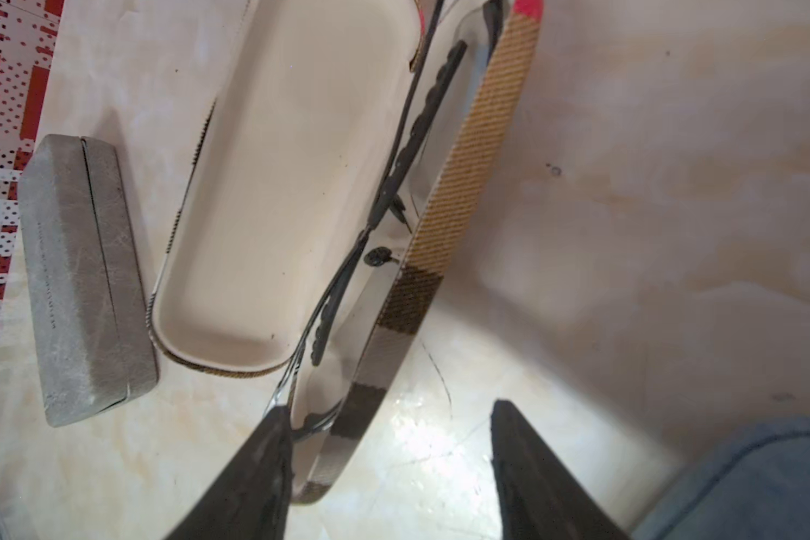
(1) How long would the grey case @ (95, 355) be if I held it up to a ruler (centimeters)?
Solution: 15.9 centimetres
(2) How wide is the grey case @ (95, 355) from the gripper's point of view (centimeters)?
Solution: 7.0 centimetres
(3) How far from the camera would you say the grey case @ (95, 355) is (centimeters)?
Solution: 20.0 centimetres
